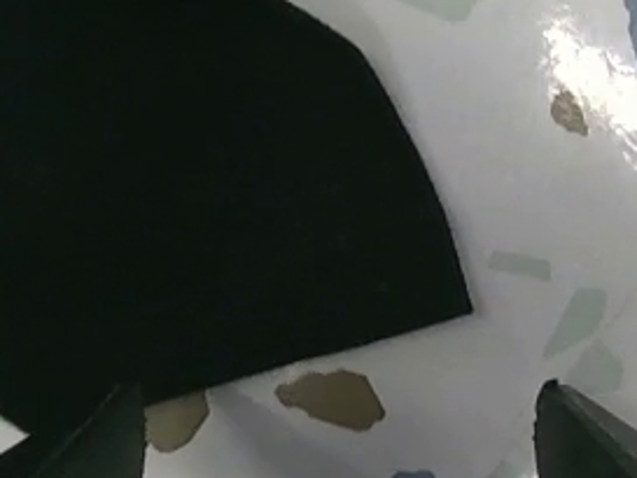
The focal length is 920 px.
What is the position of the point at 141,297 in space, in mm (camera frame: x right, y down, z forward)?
(-31, 10, 162)

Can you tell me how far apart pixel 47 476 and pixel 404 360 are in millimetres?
75

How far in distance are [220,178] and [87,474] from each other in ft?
0.190

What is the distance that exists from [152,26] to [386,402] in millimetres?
75

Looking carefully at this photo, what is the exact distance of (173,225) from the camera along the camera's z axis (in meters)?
0.158

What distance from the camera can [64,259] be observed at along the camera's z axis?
0.530 ft

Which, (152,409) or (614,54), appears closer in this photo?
(614,54)

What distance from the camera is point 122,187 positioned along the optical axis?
157mm

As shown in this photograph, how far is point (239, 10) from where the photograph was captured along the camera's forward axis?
14.9cm

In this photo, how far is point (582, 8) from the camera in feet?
0.482

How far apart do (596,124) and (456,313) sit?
39 millimetres

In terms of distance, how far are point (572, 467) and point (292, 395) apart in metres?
0.059

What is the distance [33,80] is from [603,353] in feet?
0.349

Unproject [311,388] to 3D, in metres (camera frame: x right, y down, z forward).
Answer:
(-0.001, 0.027, 0.165)

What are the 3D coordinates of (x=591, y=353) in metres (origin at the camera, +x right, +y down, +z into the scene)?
(0.047, 0.020, 0.156)

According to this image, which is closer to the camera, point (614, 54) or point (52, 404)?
point (614, 54)

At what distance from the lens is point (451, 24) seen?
15.0 cm

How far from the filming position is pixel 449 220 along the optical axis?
6.13 inches

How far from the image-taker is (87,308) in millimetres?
164

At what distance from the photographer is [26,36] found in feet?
0.500
